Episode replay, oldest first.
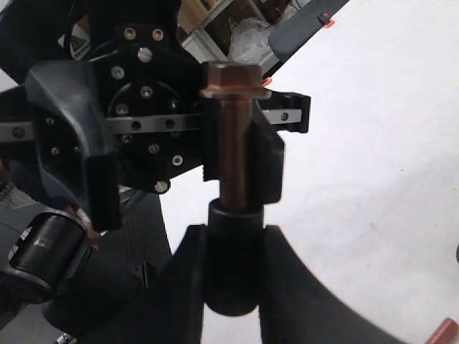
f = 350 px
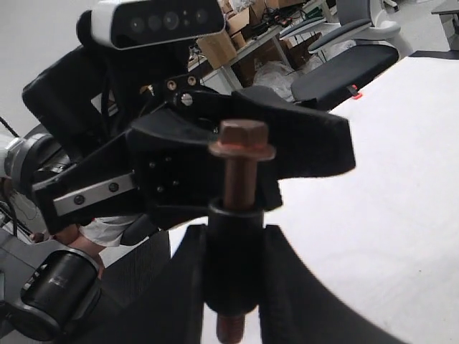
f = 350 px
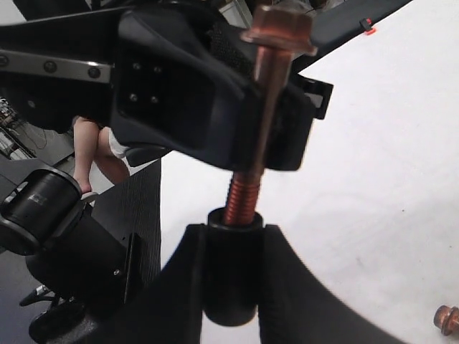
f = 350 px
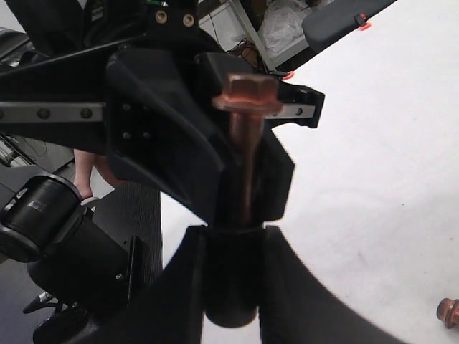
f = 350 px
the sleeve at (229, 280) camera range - 106 millimetres
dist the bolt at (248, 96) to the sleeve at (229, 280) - 55 millimetres
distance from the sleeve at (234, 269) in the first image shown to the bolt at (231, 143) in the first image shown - 39 millimetres
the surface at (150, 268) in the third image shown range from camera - 445 millimetres
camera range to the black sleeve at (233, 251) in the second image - 105 millimetres
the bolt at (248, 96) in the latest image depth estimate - 91 millimetres
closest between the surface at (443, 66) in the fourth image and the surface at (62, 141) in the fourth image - the surface at (62, 141) in the fourth image
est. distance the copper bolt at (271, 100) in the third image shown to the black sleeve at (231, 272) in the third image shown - 52 millimetres
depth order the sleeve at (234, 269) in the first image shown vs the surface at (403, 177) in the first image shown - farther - the surface at (403, 177) in the first image shown
